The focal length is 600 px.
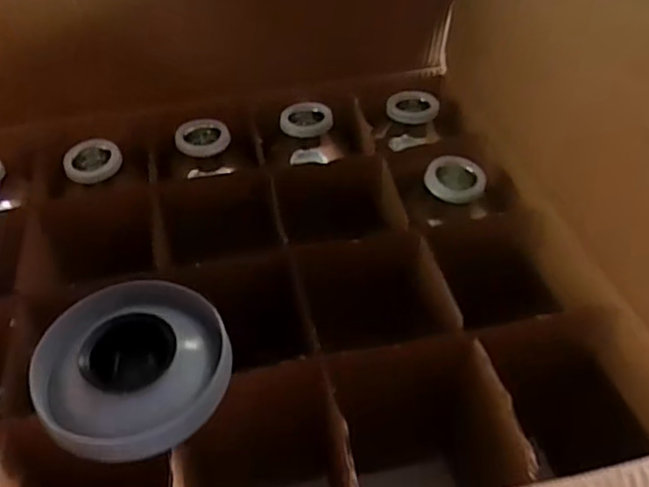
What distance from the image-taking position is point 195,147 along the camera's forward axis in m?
0.656

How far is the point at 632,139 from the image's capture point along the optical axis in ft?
1.561

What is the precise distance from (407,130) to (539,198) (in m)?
0.193

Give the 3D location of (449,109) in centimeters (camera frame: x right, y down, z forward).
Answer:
(15.3, -16.4, 74.8)

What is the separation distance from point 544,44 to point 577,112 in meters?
0.089

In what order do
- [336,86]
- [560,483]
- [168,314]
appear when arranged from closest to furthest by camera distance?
[560,483] → [168,314] → [336,86]

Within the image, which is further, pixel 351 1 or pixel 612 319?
pixel 351 1

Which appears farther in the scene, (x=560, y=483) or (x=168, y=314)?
(x=168, y=314)

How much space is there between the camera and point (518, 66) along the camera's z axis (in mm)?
618

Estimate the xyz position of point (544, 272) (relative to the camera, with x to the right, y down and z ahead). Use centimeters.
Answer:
(20.9, 2.8, 58.3)

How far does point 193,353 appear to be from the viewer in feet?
1.429

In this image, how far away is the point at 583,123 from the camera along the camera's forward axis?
1.746 ft

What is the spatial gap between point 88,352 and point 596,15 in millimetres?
497

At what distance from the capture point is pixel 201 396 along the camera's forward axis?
1.377 ft

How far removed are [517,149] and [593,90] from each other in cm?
10.8

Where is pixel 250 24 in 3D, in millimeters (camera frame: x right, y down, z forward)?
(-90, -268, 734)

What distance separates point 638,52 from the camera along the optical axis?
47.9 centimetres

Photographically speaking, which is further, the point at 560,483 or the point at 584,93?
the point at 584,93

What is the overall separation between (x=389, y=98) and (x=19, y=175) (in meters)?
0.422

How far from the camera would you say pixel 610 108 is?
50.1 centimetres

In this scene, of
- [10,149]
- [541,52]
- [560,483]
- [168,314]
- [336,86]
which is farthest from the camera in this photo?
[336,86]

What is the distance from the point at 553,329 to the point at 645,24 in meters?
0.270

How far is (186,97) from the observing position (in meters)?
0.725
